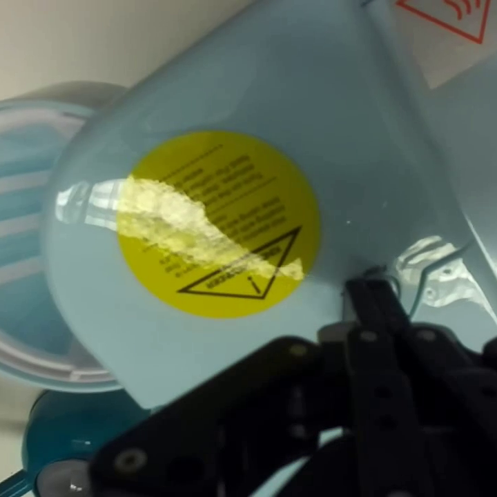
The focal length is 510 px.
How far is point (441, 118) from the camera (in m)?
0.153
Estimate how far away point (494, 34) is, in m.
0.144
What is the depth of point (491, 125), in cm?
15.5
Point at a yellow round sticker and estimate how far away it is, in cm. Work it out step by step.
Position in the image: (218, 221)
Edges: (117, 224), (319, 224)
Size in pixels = 319 - 117 = 202 px
Actual size: about 6.4 cm
Depth = focal length * actual size / size in pixels = 510 * 6.4 / 202 = 16.2 cm
